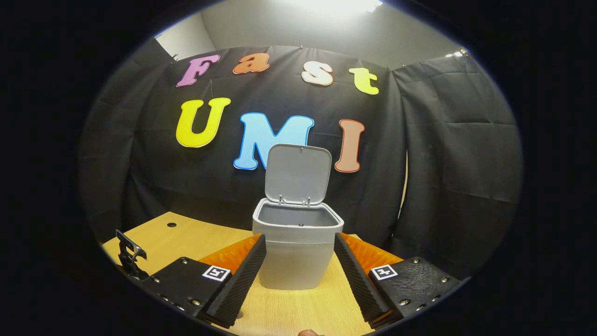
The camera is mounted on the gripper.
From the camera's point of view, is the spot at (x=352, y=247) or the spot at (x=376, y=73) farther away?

I think the spot at (x=376, y=73).

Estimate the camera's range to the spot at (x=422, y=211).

I'd estimate 55.1 centimeters.

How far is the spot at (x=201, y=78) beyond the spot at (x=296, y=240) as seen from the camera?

The gap is 26.5 centimeters.

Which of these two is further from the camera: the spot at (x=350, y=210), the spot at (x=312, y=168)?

That would be the spot at (x=350, y=210).

